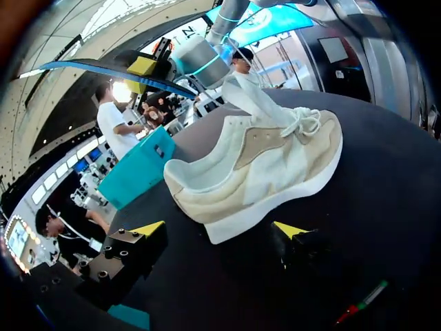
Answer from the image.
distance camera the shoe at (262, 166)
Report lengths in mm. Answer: 142mm.
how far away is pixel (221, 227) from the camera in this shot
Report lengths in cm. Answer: 17.3cm.
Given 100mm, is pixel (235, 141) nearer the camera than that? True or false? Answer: False.
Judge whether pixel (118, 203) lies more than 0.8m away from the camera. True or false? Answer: False.
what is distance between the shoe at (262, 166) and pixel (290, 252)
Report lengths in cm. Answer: 9.0cm.
